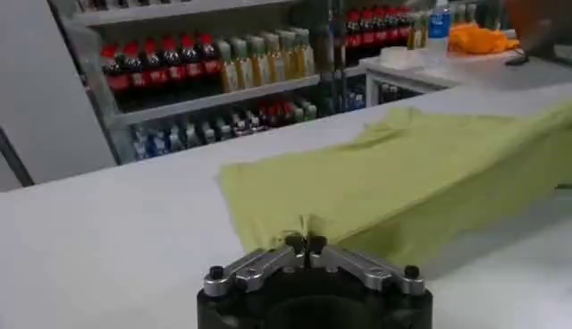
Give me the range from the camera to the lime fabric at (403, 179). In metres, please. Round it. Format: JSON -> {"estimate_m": 0.40}
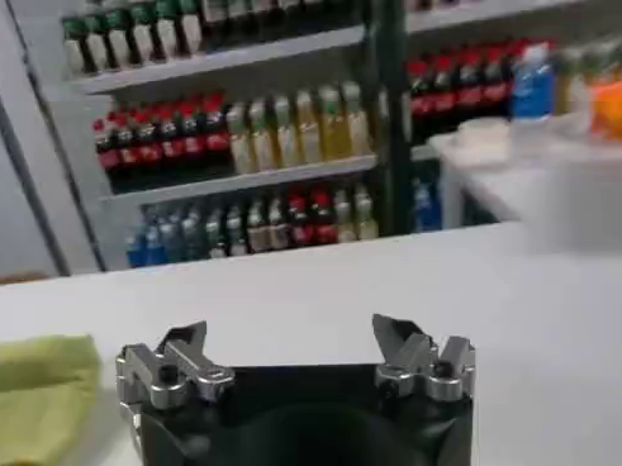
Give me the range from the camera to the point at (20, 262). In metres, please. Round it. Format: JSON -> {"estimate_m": 2.08}
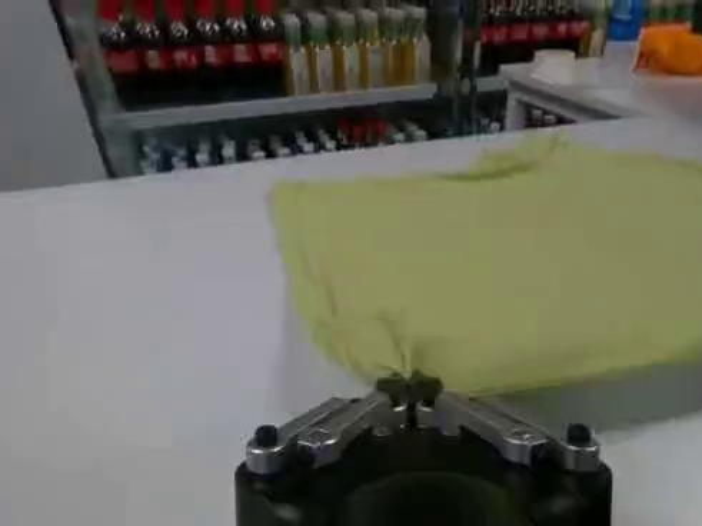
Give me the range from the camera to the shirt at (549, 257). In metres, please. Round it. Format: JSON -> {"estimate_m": 0.40}
